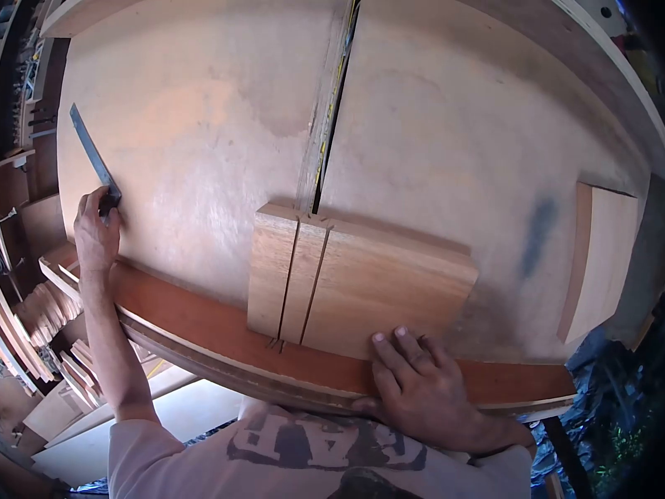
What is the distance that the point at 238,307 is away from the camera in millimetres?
359

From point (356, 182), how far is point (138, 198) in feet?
1.039

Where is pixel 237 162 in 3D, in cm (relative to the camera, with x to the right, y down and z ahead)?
(-10.8, -10.0, 26.8)

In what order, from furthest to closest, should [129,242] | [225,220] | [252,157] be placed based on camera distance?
[129,242] → [225,220] → [252,157]

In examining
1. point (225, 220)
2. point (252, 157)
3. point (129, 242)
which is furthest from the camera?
point (129, 242)

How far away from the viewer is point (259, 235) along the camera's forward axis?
0.262 m

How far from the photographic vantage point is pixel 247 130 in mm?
251

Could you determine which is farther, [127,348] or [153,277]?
[153,277]

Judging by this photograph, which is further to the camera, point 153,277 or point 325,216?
point 153,277

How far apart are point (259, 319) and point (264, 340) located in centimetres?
3.2

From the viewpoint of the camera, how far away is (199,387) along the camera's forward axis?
57.80 inches

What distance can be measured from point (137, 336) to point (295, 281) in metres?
0.255

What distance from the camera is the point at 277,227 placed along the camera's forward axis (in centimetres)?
25.6

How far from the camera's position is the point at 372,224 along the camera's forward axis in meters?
0.280

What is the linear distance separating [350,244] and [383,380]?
150 millimetres

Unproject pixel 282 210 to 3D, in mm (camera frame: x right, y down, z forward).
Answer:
(-52, -42, 268)

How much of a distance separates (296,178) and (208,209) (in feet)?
0.411

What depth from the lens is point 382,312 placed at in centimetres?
29.0

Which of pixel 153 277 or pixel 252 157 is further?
pixel 153 277

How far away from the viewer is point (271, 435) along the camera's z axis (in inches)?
8.05

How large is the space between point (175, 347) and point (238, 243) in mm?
168

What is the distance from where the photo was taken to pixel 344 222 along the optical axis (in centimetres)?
28.1

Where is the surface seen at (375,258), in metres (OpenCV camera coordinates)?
(0.044, 0.009, 0.261)
